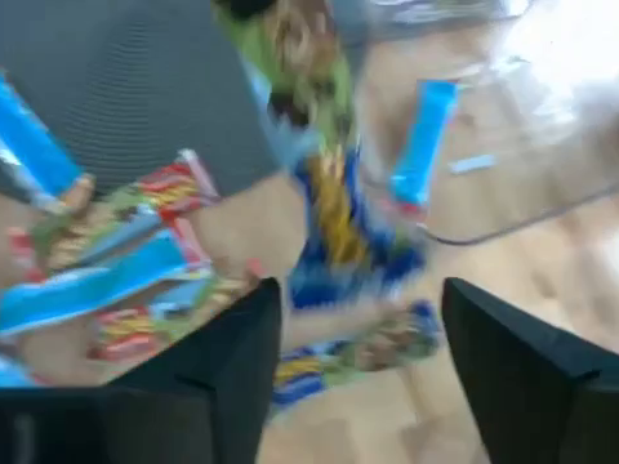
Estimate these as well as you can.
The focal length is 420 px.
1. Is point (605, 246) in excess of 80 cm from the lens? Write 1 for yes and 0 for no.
0
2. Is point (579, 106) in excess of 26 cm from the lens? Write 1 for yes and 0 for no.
1
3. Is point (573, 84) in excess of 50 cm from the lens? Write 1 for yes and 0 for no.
0
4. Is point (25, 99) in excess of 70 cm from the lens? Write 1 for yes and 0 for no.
0
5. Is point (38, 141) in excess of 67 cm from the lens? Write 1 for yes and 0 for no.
0
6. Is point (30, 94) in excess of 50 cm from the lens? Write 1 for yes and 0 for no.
0
